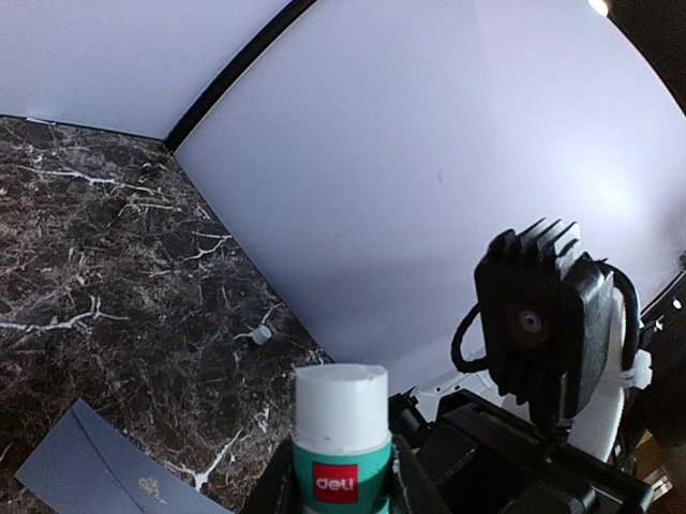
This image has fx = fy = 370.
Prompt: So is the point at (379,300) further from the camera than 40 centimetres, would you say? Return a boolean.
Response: True

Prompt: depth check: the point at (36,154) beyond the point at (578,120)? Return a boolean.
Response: False

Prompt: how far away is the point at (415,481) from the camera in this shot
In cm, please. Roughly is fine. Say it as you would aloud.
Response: Seven centimetres.

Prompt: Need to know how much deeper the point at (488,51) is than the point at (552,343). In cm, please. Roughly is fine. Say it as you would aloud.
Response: Fifty-three centimetres.

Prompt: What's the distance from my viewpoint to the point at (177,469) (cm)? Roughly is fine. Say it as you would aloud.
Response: Thirty-one centimetres.

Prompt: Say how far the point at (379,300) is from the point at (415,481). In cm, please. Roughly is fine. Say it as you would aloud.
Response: Sixty-nine centimetres.

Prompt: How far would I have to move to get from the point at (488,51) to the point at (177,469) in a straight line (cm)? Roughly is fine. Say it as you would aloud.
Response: Eighty-five centimetres.

